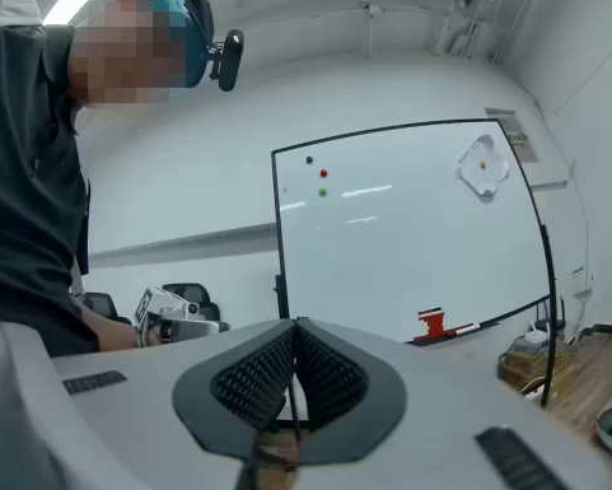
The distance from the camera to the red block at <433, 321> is 62.6 cm.
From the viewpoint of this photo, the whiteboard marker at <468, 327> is 58.2 cm away.
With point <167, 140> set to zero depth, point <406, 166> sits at -78.9 cm.
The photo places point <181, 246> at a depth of 136.2 cm.
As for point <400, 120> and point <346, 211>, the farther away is point <400, 120>.
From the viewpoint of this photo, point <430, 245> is 65.9 cm away.
